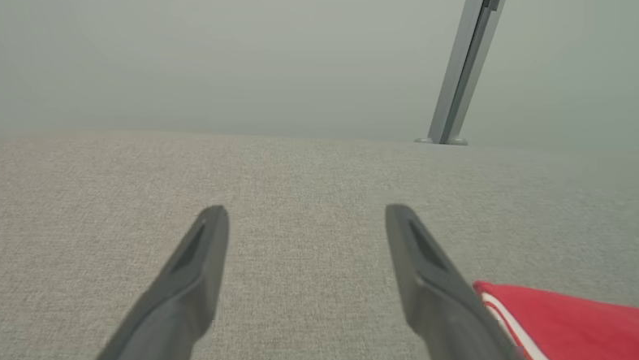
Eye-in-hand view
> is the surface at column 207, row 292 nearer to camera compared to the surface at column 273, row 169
Yes.
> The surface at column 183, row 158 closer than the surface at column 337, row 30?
Yes.
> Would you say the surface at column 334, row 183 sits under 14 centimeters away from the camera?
No.
